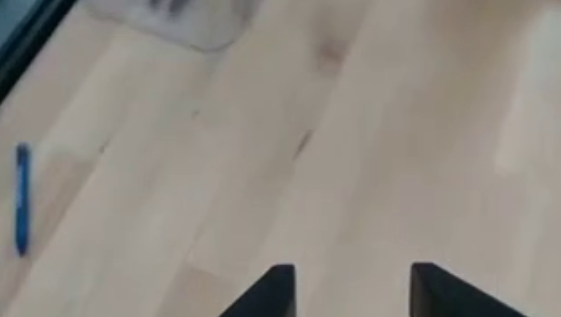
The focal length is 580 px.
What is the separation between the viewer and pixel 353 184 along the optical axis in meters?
0.447

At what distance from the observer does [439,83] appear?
492 millimetres

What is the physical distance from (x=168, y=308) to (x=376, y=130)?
210mm

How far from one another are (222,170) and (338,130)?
9.8 centimetres

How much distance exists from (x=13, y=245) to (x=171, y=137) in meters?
0.138

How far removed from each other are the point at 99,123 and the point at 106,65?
0.180 feet

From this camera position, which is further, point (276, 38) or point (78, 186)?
point (276, 38)

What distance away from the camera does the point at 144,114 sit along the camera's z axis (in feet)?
1.544

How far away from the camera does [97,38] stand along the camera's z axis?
19.85 inches

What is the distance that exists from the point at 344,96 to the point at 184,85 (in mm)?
131

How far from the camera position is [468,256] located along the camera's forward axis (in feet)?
1.386

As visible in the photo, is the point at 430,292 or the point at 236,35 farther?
the point at 236,35

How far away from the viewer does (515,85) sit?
1.617ft

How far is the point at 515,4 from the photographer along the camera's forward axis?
0.533 metres

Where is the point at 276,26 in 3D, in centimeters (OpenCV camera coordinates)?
(-0.3, -11.4, 51.5)

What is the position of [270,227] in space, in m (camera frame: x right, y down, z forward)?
(-0.007, 0.051, 0.429)

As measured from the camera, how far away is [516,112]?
48.0cm

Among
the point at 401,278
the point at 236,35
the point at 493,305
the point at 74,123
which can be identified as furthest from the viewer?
the point at 236,35

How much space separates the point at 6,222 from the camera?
1.402ft

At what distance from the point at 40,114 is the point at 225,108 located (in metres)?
0.145

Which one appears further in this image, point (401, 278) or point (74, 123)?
point (74, 123)

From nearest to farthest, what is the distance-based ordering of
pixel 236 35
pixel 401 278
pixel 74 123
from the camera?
pixel 401 278, pixel 74 123, pixel 236 35

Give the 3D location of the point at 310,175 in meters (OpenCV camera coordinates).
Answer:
(0.023, 0.013, 0.450)
